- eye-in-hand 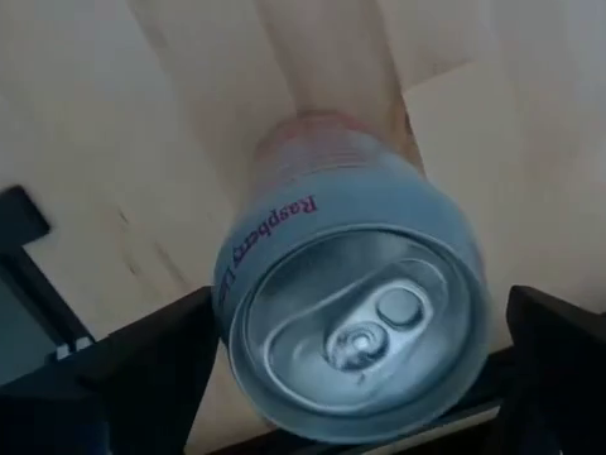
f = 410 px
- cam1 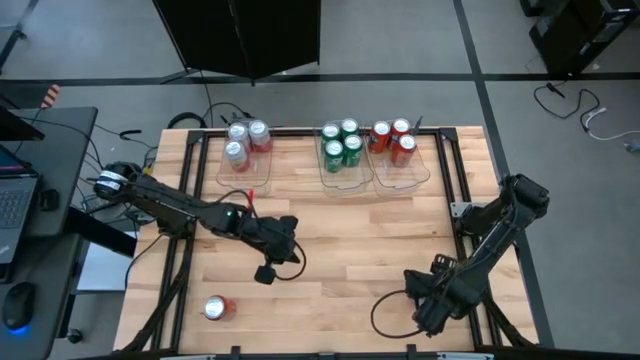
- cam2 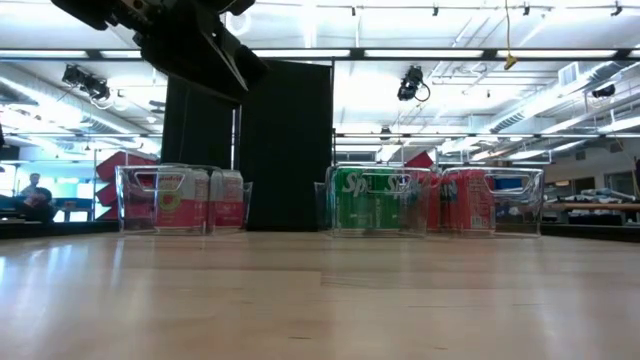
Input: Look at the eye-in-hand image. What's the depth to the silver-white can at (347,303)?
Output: 85 mm.
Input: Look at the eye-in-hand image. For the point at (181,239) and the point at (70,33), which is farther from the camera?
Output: The point at (181,239).
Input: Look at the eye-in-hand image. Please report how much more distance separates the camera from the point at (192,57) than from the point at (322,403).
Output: 81 mm.
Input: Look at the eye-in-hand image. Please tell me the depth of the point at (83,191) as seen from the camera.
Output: 198 mm.
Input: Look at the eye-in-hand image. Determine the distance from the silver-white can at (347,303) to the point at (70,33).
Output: 165 mm.
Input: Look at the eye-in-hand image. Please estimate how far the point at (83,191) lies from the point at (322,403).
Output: 160 mm.
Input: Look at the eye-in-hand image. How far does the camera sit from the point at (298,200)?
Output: 83 mm.
